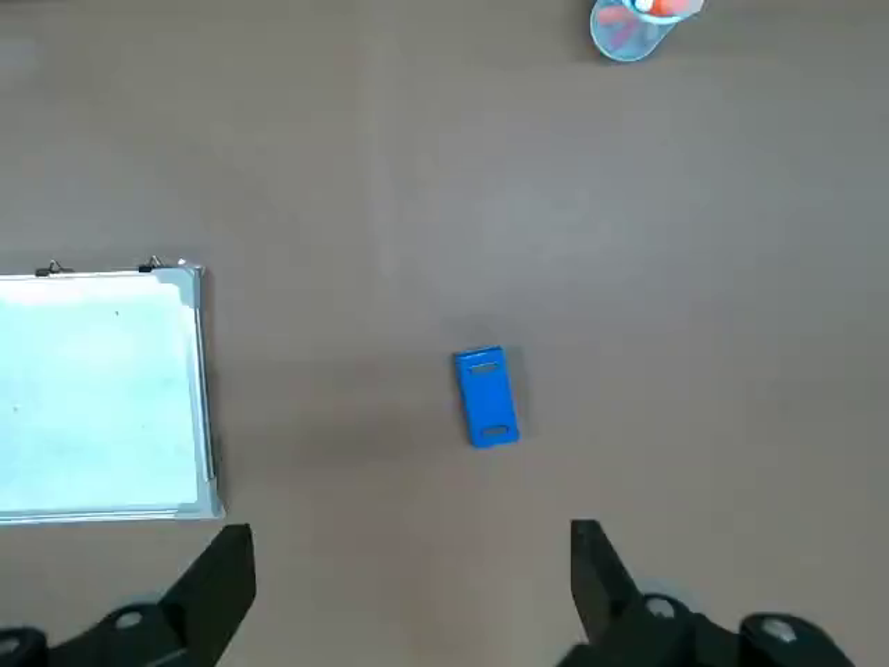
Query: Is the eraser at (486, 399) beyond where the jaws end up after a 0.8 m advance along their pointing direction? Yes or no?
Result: No.
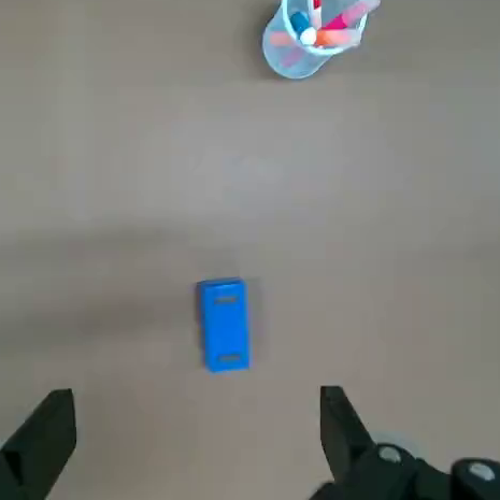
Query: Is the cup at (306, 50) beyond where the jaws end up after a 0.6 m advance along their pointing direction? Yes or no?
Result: No.
